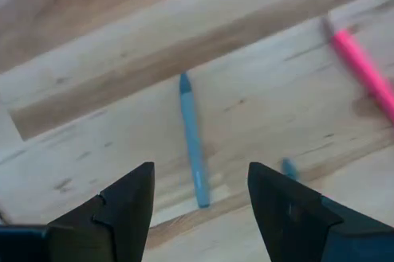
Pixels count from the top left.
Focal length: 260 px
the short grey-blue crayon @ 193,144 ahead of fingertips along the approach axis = 5.8 centimeters
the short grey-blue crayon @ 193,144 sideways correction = left: 0.4 centimeters
